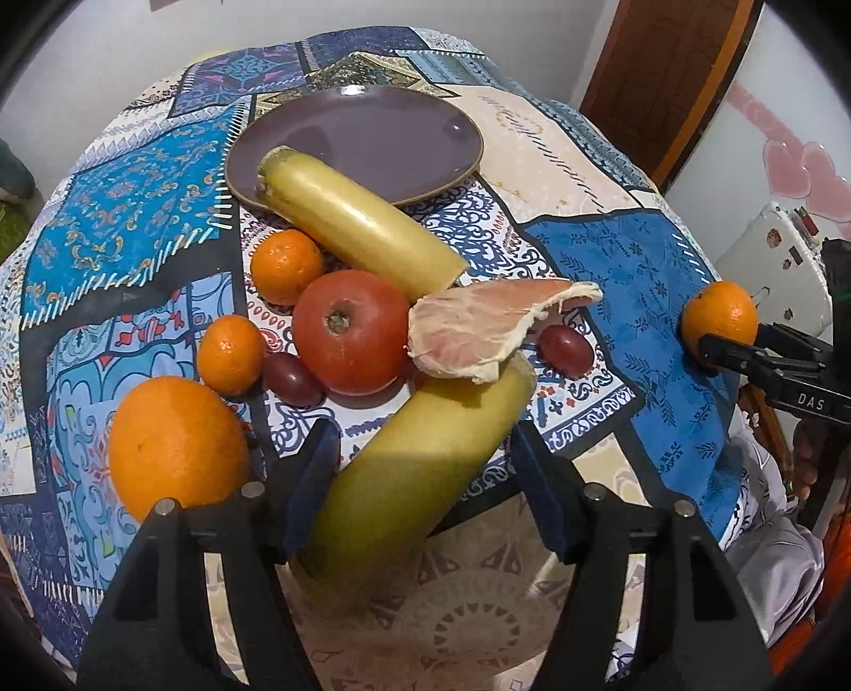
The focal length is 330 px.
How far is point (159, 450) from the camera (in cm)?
7.4
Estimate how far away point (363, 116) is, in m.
0.231
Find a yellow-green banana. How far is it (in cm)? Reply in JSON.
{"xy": [420, 463], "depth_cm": 9.5}
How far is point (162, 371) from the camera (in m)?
0.123
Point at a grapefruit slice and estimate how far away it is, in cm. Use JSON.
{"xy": [479, 330], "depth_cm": 9.6}
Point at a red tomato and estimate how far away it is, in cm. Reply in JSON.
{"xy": [349, 330], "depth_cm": 10.8}
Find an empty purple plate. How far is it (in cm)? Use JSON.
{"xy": [373, 138], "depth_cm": 22.0}
